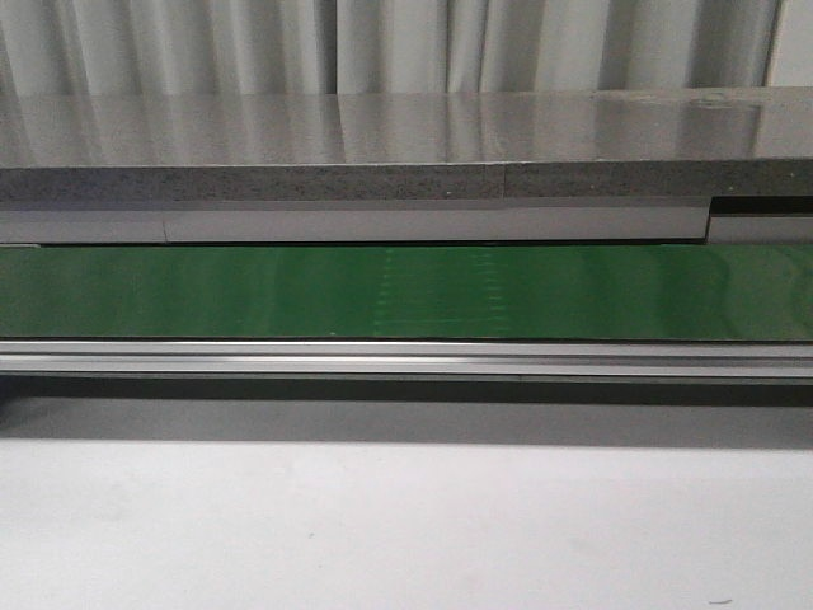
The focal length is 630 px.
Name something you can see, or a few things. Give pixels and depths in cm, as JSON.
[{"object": "grey stone counter", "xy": [753, 142], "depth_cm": 120.8}, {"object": "white pleated curtain", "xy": [48, 47], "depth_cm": 127.0}, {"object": "aluminium conveyor side rail", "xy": [320, 359], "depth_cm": 36.7}, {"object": "green conveyor belt", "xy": [649, 292], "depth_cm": 40.4}]
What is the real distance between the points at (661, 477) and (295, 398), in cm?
23.2
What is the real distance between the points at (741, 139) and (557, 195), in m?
0.793
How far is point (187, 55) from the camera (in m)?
1.240
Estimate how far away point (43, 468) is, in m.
0.360
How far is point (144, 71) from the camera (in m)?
1.324
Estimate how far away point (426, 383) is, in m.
0.435
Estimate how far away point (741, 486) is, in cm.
33.8
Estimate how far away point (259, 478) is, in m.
0.352
